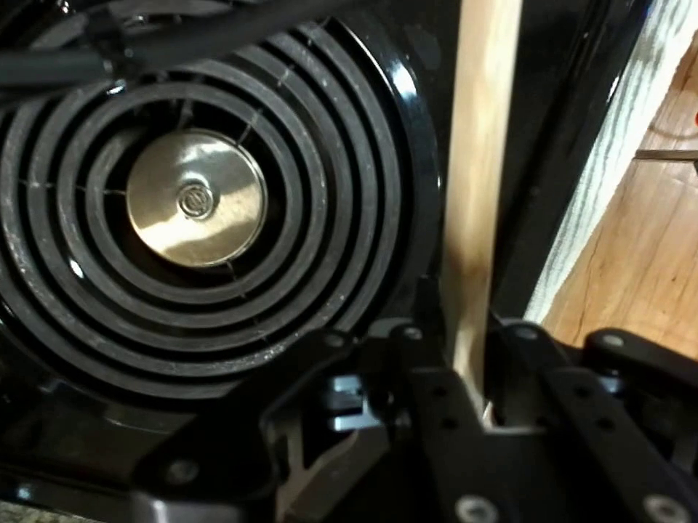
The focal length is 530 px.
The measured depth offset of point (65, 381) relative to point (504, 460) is 16.4cm.
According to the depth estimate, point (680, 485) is 7.4cm from the camera.
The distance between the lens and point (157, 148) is 23.7cm.
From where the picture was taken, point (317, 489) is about 28.4cm away.
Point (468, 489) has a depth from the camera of 7.2cm.
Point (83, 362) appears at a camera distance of 24.7cm.
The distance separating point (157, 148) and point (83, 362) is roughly 10.5cm.
